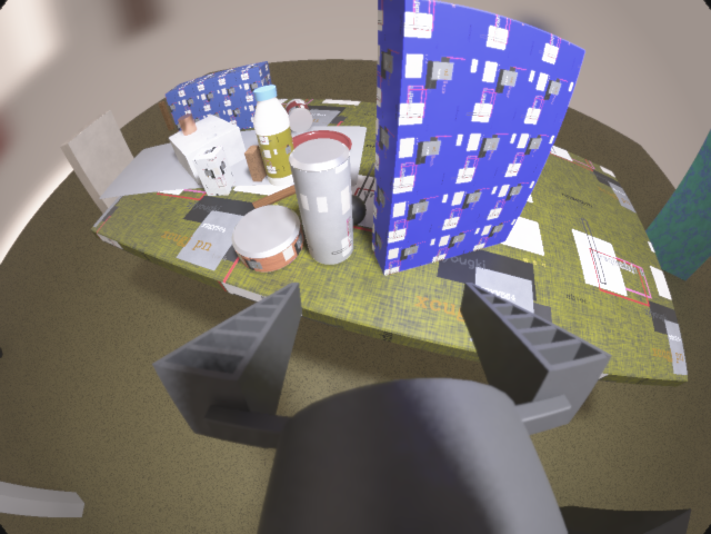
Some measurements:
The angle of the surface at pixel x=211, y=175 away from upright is 0°.
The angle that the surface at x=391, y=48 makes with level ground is 90°.
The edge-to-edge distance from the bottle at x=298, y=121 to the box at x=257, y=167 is 14.6 cm.
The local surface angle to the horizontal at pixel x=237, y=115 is 90°.
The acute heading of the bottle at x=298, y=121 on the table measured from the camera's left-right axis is 74°.
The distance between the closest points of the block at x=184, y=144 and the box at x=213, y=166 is 3.1 cm.
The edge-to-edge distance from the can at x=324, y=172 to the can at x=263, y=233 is 0.8 cm.
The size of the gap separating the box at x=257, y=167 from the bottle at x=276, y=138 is 0.7 cm.
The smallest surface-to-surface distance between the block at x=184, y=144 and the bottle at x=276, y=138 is 9.5 cm.
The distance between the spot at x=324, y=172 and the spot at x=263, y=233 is 12.5 cm.
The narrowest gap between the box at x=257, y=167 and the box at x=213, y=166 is 3.3 cm.
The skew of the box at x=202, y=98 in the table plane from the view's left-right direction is 2°.
